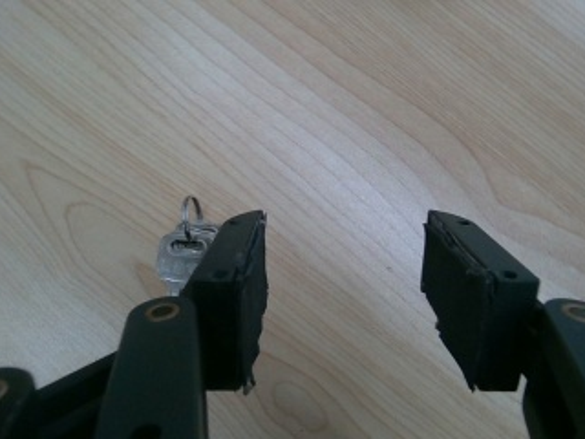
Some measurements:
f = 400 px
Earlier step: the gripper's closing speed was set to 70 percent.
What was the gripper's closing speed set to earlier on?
The closing speed was set to 70 percent.
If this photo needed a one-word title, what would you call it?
Keys
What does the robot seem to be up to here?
The open gripper seems to be getting ready to pick something up from a wooden surface.
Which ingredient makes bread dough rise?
Yeast
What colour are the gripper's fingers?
Black
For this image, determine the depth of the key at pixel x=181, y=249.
0.166 meters.
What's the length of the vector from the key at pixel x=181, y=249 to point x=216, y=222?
0.019 meters.
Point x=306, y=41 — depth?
0.187 meters.
